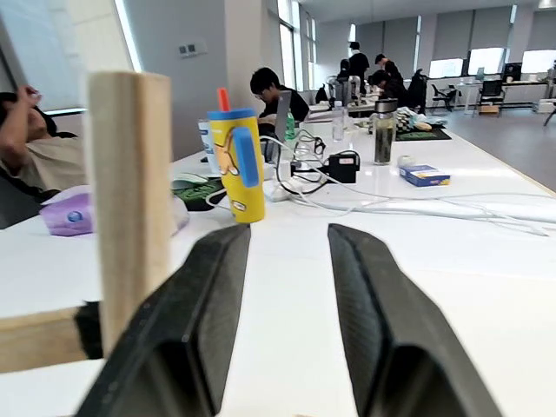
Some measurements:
Pixel (117, 78) appears at a camera distance of 79 millimeters.
Pixel (125, 245) lies at roughly 94 millimeters from the camera.
Depth-wise, of pixel (420, 192) and pixel (104, 100), the nearer is pixel (104, 100).
The camera is separated from pixel (138, 235) by 94 millimeters.
The distance separating pixel (104, 100) and pixel (162, 130) is roughly 18 millimeters.
The camera sees pixel (242, 228) at a depth of 97 millimeters.
The picture puts pixel (162, 130) at a depth of 92 millimeters.
Between pixel (117, 78) and pixel (138, 235), the distance is 50 millimeters.
